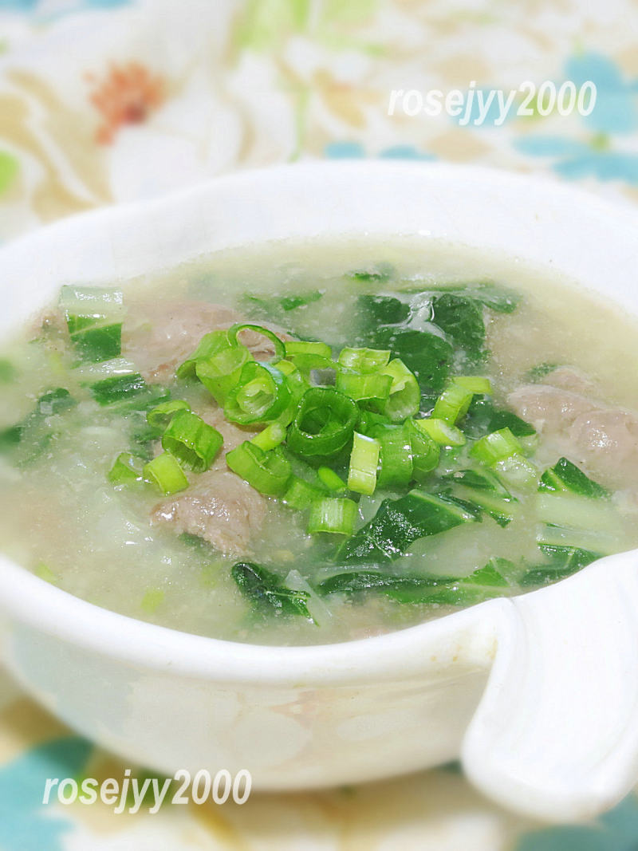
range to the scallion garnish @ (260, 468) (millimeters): 274
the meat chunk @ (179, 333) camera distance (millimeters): 320
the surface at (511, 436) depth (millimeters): 288
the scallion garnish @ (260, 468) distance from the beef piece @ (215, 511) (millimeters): 13
